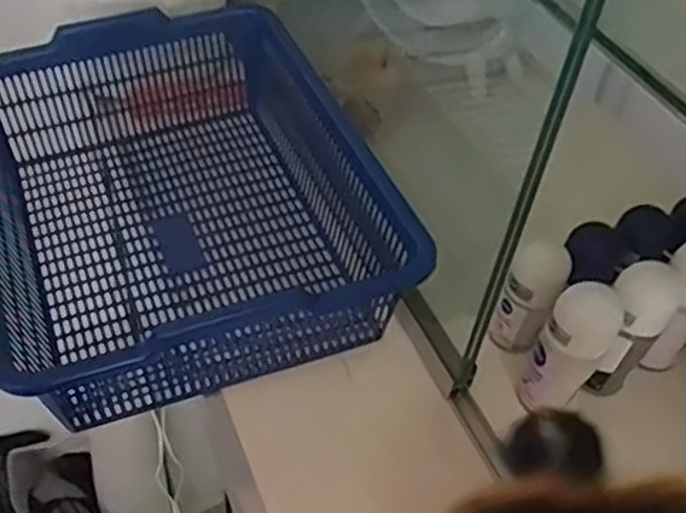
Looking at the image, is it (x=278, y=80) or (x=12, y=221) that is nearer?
(x=12, y=221)

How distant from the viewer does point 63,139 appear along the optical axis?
659 millimetres

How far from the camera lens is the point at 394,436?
488 mm

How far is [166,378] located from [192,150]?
27.5cm

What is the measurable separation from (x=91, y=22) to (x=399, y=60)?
0.281 metres

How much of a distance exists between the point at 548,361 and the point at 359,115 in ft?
1.046

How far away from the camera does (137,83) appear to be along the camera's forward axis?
2.188 ft

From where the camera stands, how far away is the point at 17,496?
3.966ft

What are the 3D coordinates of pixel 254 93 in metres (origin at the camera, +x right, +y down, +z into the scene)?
(-0.085, -0.148, 0.705)

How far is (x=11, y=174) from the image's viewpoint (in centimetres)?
62.2

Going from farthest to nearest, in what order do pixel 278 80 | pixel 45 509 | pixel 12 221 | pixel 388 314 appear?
pixel 45 509 > pixel 278 80 > pixel 12 221 > pixel 388 314

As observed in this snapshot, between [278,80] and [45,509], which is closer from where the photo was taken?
[278,80]

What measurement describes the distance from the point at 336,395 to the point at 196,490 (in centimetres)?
84.8

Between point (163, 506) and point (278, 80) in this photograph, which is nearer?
point (278, 80)

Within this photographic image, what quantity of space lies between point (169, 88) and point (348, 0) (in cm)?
22.1

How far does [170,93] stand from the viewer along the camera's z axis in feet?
2.241

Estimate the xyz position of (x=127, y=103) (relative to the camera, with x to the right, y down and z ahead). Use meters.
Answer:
(-0.196, -0.135, 0.672)

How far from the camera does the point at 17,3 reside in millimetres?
862

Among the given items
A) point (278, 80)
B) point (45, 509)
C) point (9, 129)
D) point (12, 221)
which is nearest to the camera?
point (12, 221)

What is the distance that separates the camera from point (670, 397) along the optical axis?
1.782ft

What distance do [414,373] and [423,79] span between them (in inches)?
13.82

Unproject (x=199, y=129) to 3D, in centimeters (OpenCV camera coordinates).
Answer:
(-13.4, -11.4, 69.0)

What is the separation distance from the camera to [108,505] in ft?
4.077
